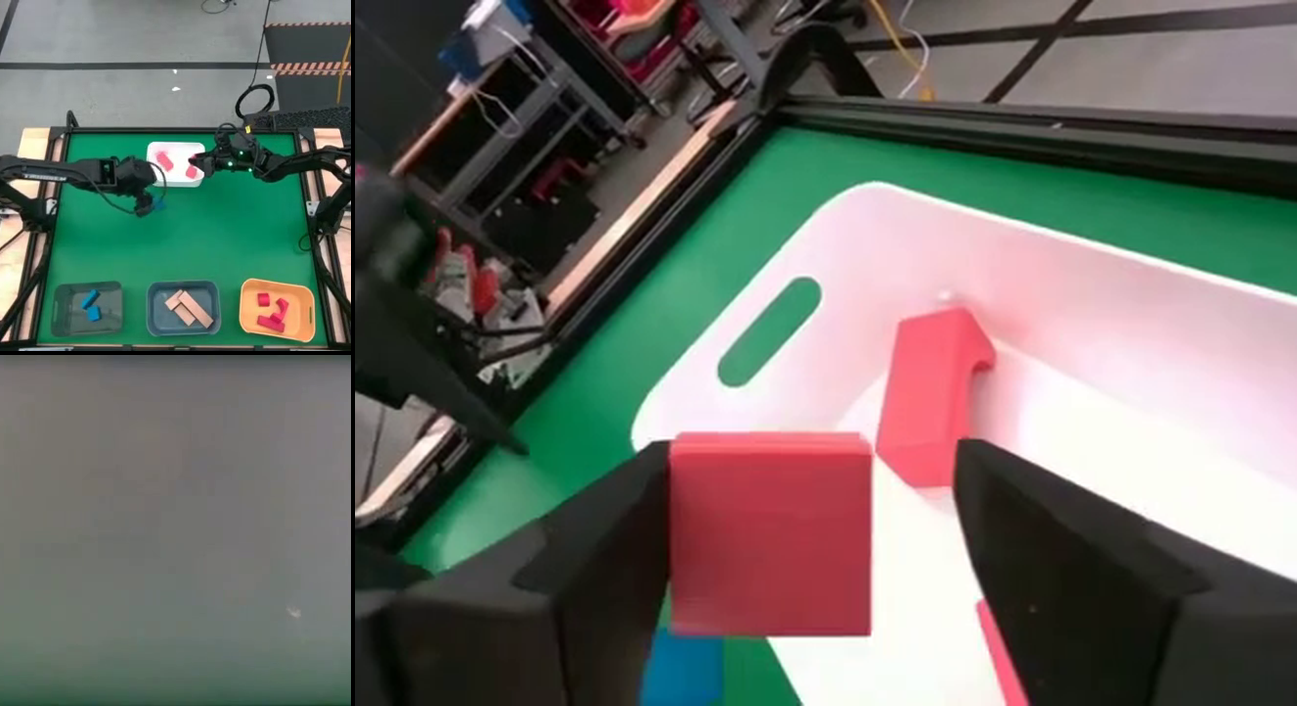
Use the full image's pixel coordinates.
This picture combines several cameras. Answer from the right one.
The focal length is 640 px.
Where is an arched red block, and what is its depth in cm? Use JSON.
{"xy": [930, 398], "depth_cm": 21.9}
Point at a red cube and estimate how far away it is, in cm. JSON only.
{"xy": [770, 534], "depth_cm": 9.4}
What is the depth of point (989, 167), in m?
0.33
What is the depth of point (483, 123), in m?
3.51
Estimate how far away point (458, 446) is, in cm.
54.5
